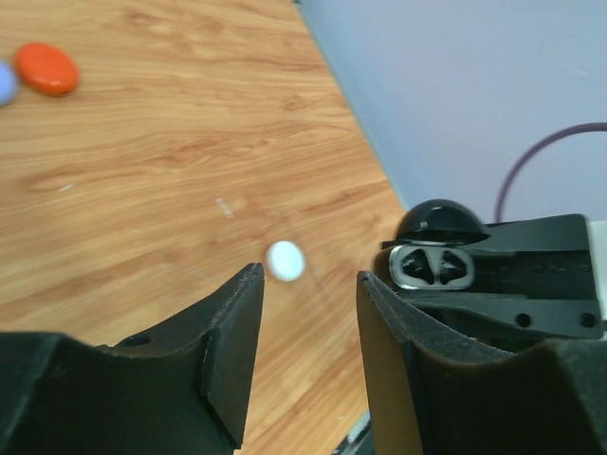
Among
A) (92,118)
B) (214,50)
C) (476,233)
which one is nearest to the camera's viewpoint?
(476,233)

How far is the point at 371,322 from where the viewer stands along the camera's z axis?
0.115 m

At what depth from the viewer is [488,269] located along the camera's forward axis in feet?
0.754

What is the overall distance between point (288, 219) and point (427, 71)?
1.435 ft

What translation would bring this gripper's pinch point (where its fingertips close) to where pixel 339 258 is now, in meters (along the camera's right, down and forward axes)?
(0.043, 0.020, 0.377)

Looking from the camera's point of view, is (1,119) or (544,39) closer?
(1,119)

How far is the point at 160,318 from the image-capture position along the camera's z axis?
333mm

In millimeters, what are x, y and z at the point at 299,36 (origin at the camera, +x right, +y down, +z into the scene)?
(-19, -366, 693)

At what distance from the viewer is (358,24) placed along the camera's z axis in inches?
29.79

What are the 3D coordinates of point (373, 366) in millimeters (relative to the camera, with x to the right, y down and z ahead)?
(19, 40, 110)

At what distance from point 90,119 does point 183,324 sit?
35.4 centimetres

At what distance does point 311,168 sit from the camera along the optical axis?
1.845ft

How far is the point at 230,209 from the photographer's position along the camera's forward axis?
431 mm

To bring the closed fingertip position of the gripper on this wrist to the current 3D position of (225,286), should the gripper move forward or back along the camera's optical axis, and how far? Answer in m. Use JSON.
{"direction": "back", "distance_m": 0.030}

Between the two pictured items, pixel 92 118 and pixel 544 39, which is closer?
pixel 92 118

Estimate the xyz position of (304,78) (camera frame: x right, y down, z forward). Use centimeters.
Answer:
(-0.8, -26.8, 64.9)

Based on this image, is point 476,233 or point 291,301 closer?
point 476,233

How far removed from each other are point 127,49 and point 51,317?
308 mm

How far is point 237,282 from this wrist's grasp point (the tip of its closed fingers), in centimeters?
3.4

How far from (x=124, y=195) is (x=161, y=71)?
180mm

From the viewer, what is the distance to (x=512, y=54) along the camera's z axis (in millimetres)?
610

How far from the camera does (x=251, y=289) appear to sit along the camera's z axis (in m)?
0.126

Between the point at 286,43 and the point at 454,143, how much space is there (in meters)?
0.364

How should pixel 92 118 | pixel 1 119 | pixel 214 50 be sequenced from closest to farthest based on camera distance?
1. pixel 1 119
2. pixel 92 118
3. pixel 214 50

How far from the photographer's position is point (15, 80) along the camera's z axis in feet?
1.024

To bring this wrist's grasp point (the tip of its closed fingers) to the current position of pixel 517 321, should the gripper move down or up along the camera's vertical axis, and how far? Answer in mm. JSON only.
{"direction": "down", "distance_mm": 31}

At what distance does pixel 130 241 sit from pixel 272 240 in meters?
0.167
